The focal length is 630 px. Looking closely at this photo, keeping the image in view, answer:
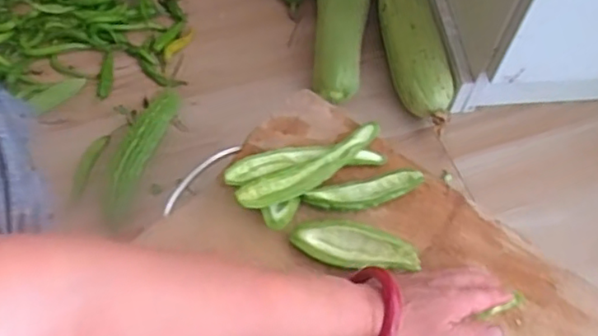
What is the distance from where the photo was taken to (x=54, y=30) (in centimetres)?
94.8

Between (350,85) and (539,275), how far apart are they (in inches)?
16.50

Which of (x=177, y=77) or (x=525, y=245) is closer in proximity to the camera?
(x=525, y=245)

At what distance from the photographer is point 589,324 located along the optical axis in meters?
0.529

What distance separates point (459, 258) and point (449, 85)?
0.381 m

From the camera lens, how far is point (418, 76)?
2.866 feet

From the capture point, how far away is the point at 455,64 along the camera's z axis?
901 millimetres

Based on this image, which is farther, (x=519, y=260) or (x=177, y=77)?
(x=177, y=77)

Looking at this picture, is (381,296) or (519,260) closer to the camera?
(381,296)

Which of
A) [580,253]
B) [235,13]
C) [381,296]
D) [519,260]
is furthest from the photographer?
[235,13]

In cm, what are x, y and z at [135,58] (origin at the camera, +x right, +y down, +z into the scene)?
(-24.5, -16.5, 94.6)

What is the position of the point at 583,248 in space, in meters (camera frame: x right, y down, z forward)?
(0.374, 0.105, 0.828)

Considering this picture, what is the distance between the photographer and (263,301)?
364 mm

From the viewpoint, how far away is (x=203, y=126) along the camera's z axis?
0.901 m

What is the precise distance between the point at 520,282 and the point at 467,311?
0.354 ft

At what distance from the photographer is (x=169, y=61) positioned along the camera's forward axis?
952 mm

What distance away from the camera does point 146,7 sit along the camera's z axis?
989mm

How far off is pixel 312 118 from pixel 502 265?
0.745 ft

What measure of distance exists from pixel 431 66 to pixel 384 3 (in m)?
0.152

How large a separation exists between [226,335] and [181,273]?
4.8 cm

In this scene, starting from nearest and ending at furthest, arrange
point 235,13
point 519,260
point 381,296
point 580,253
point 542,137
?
1. point 381,296
2. point 519,260
3. point 580,253
4. point 542,137
5. point 235,13

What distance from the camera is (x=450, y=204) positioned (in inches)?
23.01

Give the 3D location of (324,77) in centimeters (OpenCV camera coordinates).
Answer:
(3.5, -12.7, 88.9)
